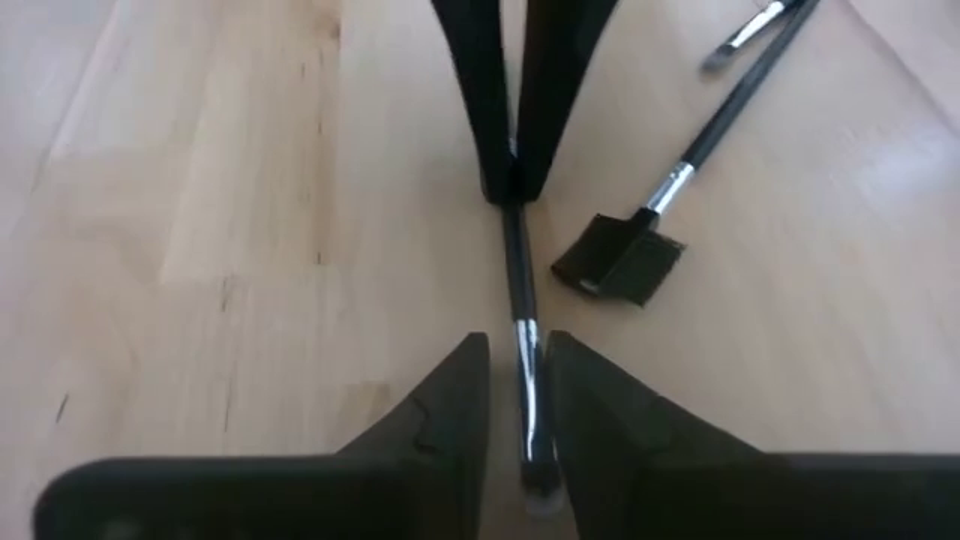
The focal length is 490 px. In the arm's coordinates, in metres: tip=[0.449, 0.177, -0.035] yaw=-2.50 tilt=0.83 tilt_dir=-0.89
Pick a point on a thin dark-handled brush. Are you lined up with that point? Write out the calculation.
Thin dark-handled brush: pixel (618, 263)
Going straight down, the gripper lands at: (523, 354)
Offset right in the image ≈ 0.022 m
Offset up in the image ≈ 0.017 m
Image right, in the arm's axes = (cos(yaw), sin(yaw)) = (cos(-2.50), sin(-2.50)) = (-0.801, -0.598)
Image up, in the arm's axes = (-sin(yaw), cos(yaw)) = (0.598, -0.801)
Move = offset right × image right + offset up × image up = 0.022 × (-0.801, -0.598) + 0.017 × (0.598, -0.801) = (-0.007, -0.027) m
Target = tip + move = (0.449, 0.177) + (-0.007, -0.027) = (0.442, 0.150) m
Distance to move = √((-0.007)² + (-0.027)²) = 0.028 m
Lined up (within 0.02 m)? 0.028 ≥ 0.02, so no
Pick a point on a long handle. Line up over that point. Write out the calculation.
Long handle: pixel (711, 140)
Going straight down, the gripper lands at: (523, 354)
Offset right in the image ≈ 0.048 m
Offset up in the image ≈ 0.050 m
Image right, in the arm's axes = (cos(yaw), sin(yaw)) = (cos(-2.50), sin(-2.50)) = (-0.801, -0.598)
Image up, in the arm's axes = (-sin(yaw), cos(yaw)) = (0.598, -0.801)
Move = offset right × image right + offset up × image up = 0.048 × (-0.801, -0.598) + 0.050 × (0.598, -0.801) = (-0.009, -0.069) m
Target = tip + move = (0.449, 0.177) + (-0.009, -0.069) = (0.440, 0.108) m
Distance to move = √((-0.009)² + (-0.069)²) = 0.070 m
Lined up before the move (within 0.02 m)? 0.070 ≥ 0.02, so no
